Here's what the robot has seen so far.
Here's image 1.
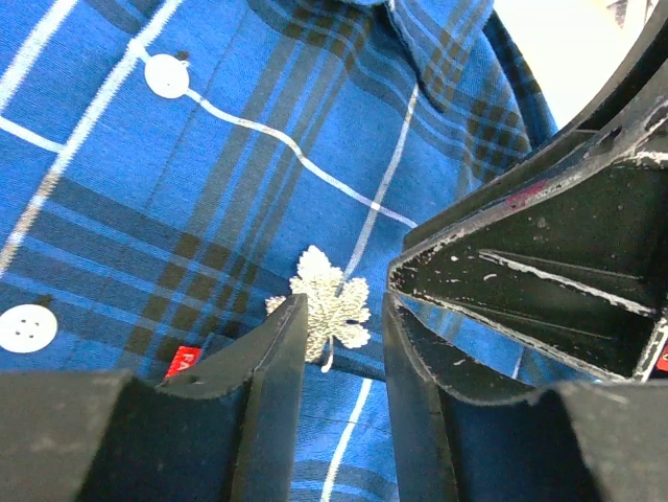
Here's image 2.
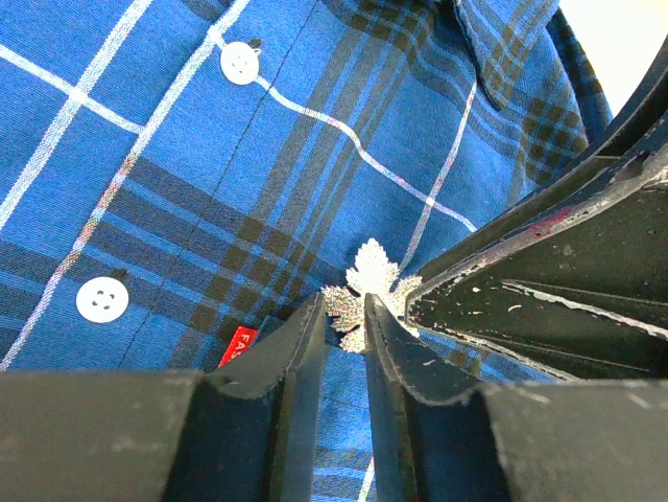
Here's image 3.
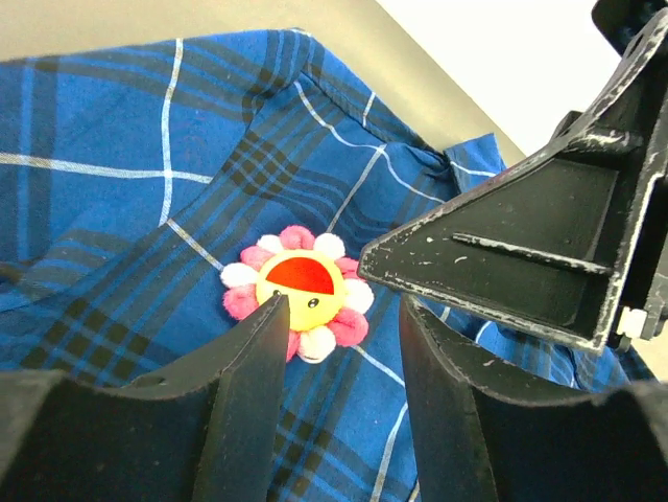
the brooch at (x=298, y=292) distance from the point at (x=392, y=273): 0.052 m
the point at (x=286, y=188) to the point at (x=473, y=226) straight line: 0.114 m
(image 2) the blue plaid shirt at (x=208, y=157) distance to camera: 0.125 m
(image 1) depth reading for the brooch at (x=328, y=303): 0.155 m
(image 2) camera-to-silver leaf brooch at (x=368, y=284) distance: 0.154 m
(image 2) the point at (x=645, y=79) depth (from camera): 0.125 m
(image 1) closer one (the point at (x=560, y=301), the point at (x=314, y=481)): the point at (x=560, y=301)
